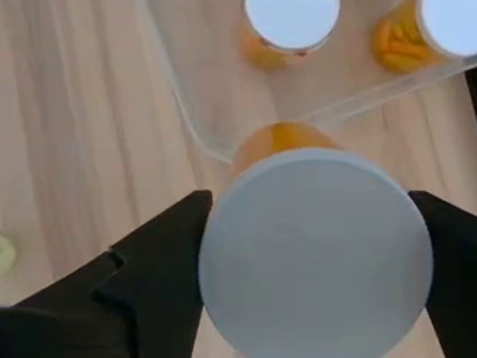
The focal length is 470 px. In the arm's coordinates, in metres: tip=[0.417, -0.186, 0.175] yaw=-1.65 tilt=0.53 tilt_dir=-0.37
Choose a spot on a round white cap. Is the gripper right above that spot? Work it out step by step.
Round white cap: pixel (317, 249)
Where the gripper would land: (319, 207)
Error right in the image ≈ -0.006 m
Error up in the image ≈ -0.008 m
Image right, in the arm's axes = (cos(yaw), sin(yaw)) = (cos(-1.65), sin(-1.65)) = (-0.079, -0.997)
Image up, in the arm's axes = (-sin(yaw), cos(yaw)) = (0.997, -0.079)
Move = error right × image right + error up × image up = -0.006 × (-0.079, -0.997) + (-0.008) × (0.997, -0.079) = (-0.008, 0.007) m
New position = tip + move = (0.417, -0.186) + (-0.008, 0.007) = (0.409, -0.179) m
Length of the move = √((-0.008)² + 0.007²) = 0.011 m
Lined up (within 0.02 m)? 0.011 < 0.02, so yes
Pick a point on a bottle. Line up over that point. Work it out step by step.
Bottle: pixel (439, 29)
Where the gripper would land: (319, 207)
Error right in the image ≈ 0.089 m
Error up in the image ≈ 0.084 m
Image right, in the arm's axes = (cos(yaw), sin(yaw)) = (cos(-1.65), sin(-1.65)) = (-0.079, -0.997)
Image up, in the arm's axes = (-sin(yaw), cos(yaw)) = (0.997, -0.079)
Move = error right × image right + error up × image up = 0.089 × (-0.079, -0.997) + 0.084 × (0.997, -0.079) = (0.077, -0.095) m
New position = tip + move = (0.417, -0.186) + (0.077, -0.095) = (0.494, -0.281) m
Length of the move = √(0.077² + (-0.095)²) = 0.122 m
Lined up already (within 0.02 m)? 0.122 ≥ 0.02, so no
